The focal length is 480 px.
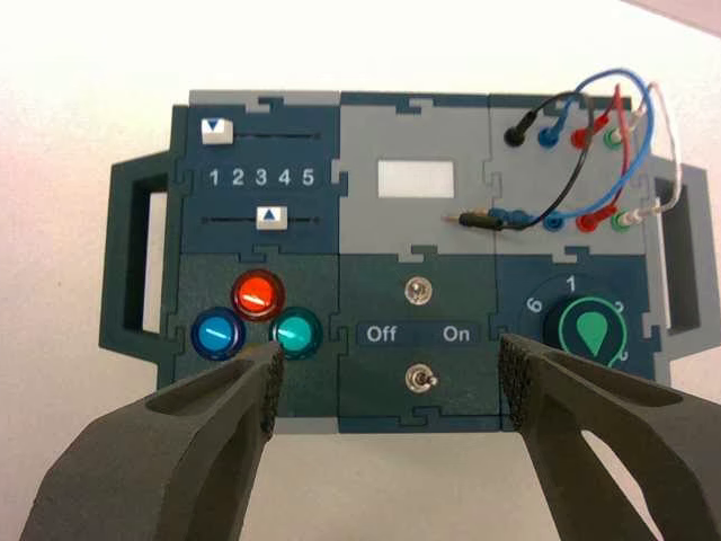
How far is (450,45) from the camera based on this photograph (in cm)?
41.2

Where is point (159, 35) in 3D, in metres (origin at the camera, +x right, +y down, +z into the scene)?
(-0.172, -0.201, 0.408)

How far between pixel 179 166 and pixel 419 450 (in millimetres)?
269

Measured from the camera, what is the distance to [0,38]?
0.41 meters

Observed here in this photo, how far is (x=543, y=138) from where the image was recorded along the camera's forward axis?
311mm

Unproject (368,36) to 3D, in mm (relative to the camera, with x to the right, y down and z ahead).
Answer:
(7, -201, 411)

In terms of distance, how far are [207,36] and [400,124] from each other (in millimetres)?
212

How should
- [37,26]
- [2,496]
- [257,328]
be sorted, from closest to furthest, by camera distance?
[257,328], [2,496], [37,26]

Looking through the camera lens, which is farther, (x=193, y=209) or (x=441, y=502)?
(x=441, y=502)

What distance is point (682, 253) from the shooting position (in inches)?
12.73

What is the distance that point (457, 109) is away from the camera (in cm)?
31.4

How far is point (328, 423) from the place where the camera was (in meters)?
0.29

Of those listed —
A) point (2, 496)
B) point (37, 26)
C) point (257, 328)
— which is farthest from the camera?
point (37, 26)

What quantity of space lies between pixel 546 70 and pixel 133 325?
0.38m

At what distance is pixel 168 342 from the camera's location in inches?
11.43

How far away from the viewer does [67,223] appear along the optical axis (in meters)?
0.38

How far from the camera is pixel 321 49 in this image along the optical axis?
0.41m

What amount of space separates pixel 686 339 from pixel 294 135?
28.7 cm

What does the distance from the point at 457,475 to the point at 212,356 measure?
0.694 ft

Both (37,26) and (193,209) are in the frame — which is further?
(37,26)

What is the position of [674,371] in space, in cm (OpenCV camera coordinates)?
(25.3, 8.1, 38.2)

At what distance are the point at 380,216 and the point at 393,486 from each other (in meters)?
0.21

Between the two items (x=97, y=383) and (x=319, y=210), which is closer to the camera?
(x=319, y=210)
